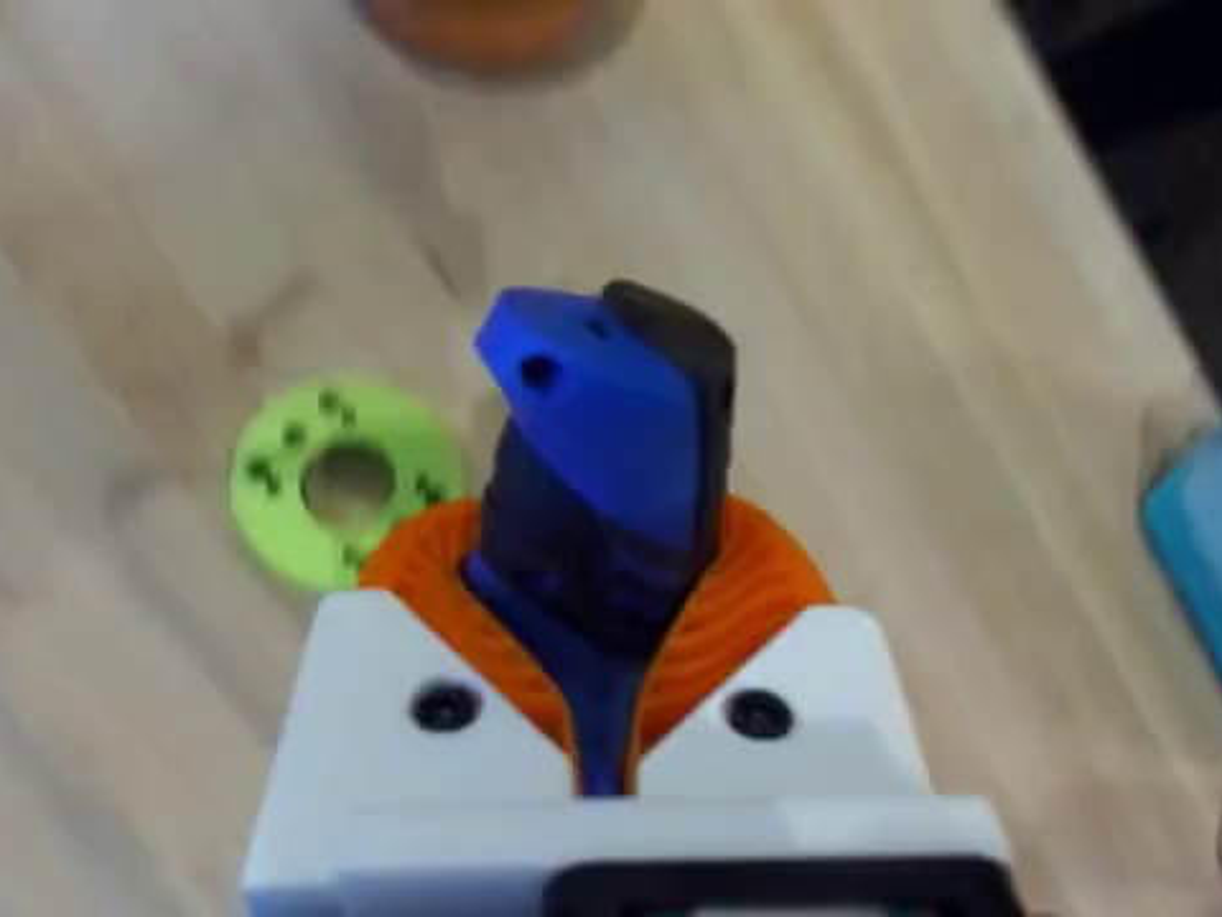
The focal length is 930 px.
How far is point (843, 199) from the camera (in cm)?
44.4
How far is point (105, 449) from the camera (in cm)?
36.3
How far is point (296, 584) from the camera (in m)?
0.383
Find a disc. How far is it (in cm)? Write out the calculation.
Position in the image: (350, 416)
Edge pixels: (250, 543), (421, 403)
Span in the image = sqrt((421 - 250)**2 + (543 - 403)**2) = 221 px
True span ~ 8.5 cm
Depth = focal length * true span / span in the image = 930 * 8.5 / 221 = 35.8 cm
